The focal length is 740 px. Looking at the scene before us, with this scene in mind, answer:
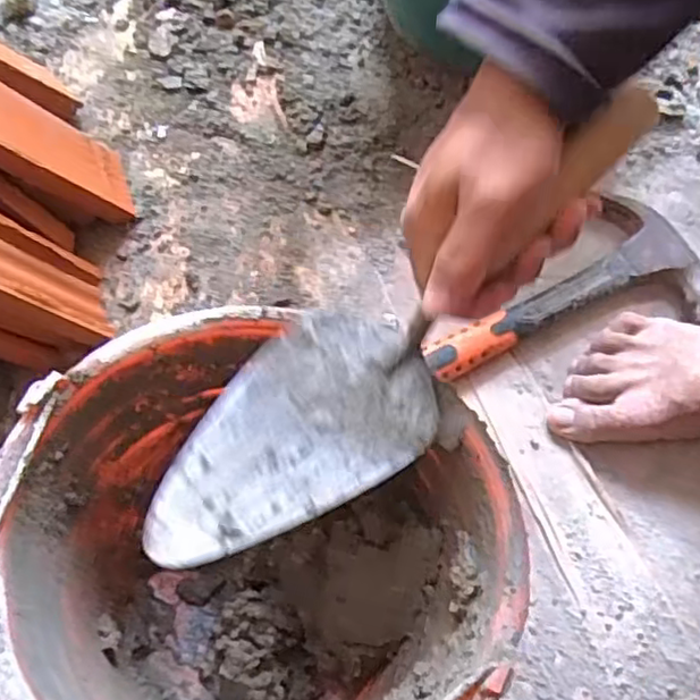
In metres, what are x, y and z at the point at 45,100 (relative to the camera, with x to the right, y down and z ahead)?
(-0.232, -0.190, 0.568)

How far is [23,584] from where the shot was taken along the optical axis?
1.090 ft

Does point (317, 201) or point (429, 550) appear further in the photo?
point (317, 201)

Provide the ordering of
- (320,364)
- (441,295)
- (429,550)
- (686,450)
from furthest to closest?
(686,450) → (429,550) → (320,364) → (441,295)

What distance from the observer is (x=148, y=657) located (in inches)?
17.30

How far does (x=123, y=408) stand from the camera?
39.4cm

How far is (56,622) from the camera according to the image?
35.7 cm

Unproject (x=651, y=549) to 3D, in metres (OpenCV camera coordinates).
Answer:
(0.199, 0.132, 0.492)

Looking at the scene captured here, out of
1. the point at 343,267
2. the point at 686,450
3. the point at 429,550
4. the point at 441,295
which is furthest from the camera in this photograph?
the point at 343,267

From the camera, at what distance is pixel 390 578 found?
1.329ft

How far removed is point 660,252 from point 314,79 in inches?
12.10

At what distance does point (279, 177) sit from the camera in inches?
23.29

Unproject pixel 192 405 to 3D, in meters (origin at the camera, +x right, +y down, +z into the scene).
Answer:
(-0.090, 0.032, 0.425)

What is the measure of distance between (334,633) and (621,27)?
330 millimetres

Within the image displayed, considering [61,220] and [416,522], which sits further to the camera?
[61,220]

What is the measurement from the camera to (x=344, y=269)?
56.3cm

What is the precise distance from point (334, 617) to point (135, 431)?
5.88 inches

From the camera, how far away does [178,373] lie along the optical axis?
0.41 m

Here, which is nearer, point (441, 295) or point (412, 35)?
point (441, 295)

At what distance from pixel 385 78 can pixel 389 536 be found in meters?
0.39

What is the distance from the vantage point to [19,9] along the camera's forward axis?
644 millimetres

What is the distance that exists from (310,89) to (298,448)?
1.227 feet

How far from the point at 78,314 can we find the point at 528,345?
0.32 meters
